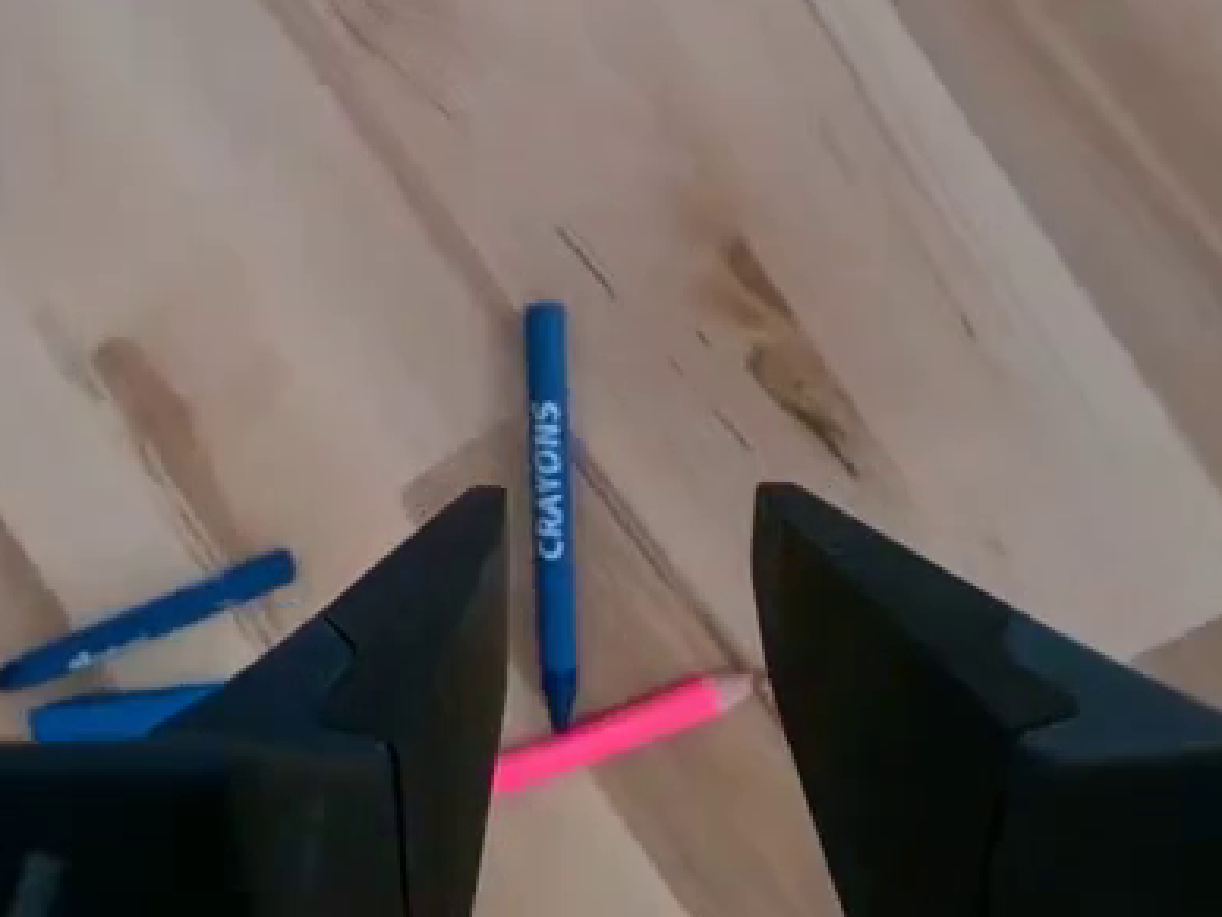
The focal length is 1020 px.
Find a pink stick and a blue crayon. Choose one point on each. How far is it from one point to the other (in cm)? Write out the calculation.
Pink stick: pixel (685, 707), depth ≈ 20.7 cm
Blue crayon: pixel (549, 471), depth ≈ 20.2 cm
Gap in the image plane ≈ 5.6 cm
Depth gap = 20.7 − 20.2 = 0.5 cm
Distance = √(gap in the image plane² + depth gap²) = √(5.6² + 0.5²) = 5.6 cm
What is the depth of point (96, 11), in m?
0.214
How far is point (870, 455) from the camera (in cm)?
19.3
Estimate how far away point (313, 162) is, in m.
0.208
